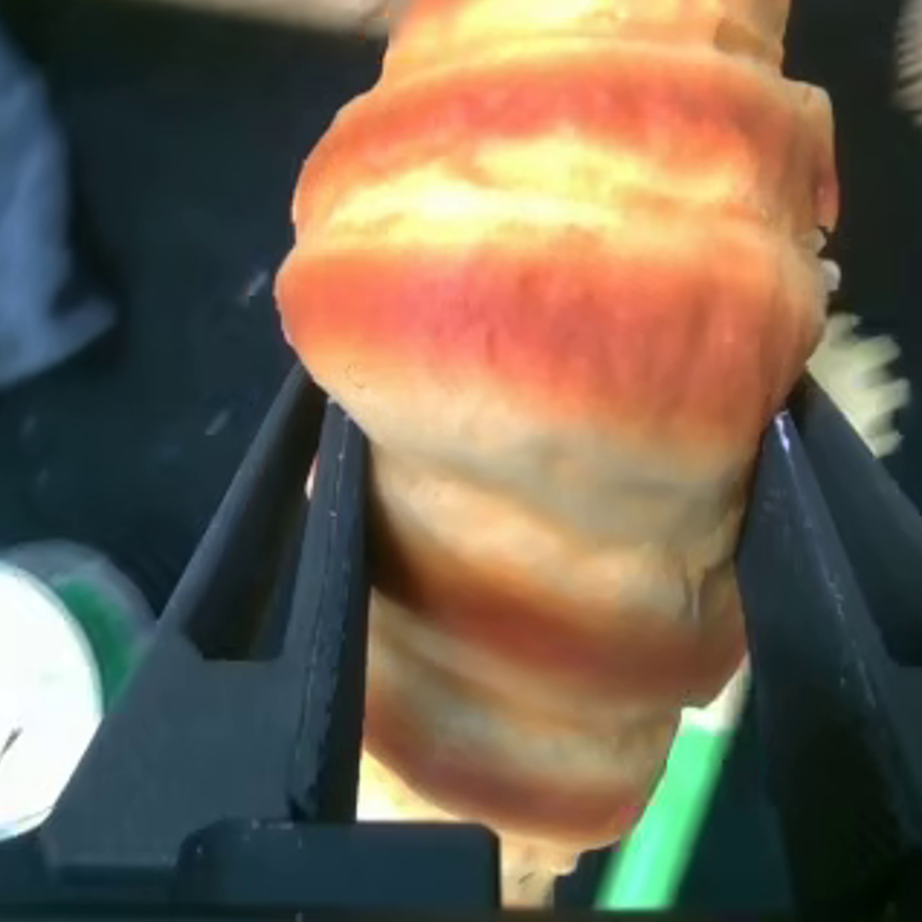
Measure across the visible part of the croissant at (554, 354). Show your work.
Physical size ≈ 5.7 cm
Opposite edges: (275, 288), (778, 407)
Apparent size = √((778 − 275)² + (407 − 288)²) = 517 px
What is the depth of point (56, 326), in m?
0.237
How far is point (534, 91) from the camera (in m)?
0.096
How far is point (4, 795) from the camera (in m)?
0.224
